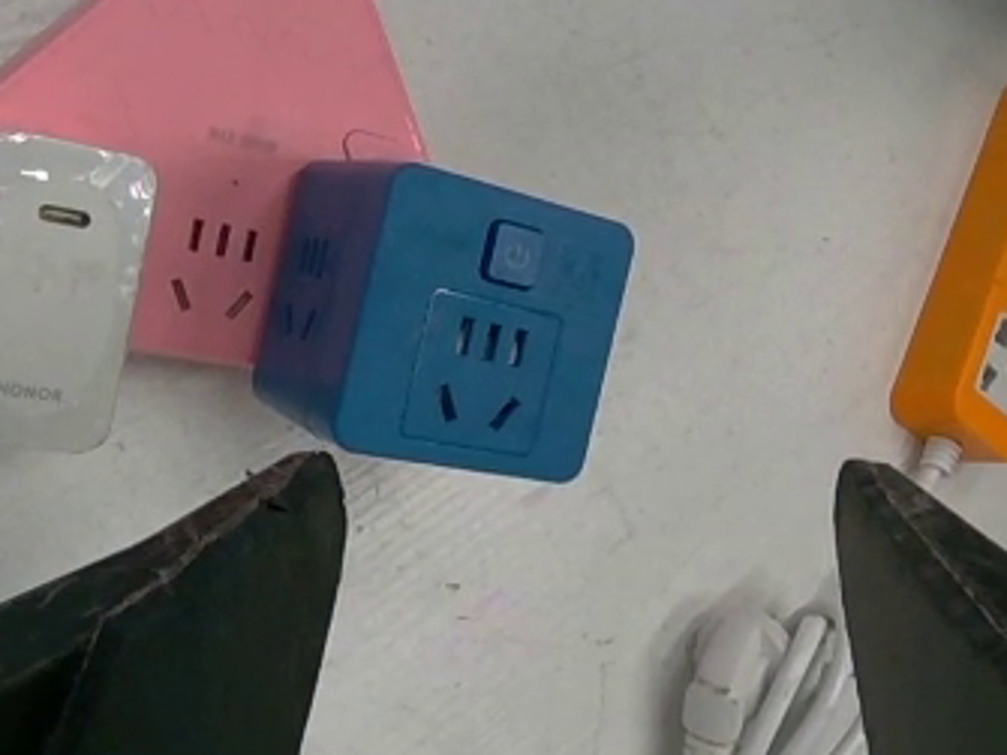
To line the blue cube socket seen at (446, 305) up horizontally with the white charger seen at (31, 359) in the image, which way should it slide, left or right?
Left.
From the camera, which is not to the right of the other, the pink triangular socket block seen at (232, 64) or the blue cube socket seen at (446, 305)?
The pink triangular socket block.
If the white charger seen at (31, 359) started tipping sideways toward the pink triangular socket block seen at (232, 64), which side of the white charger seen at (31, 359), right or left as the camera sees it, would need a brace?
Right.
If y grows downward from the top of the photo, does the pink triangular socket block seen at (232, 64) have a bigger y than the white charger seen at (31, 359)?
No.
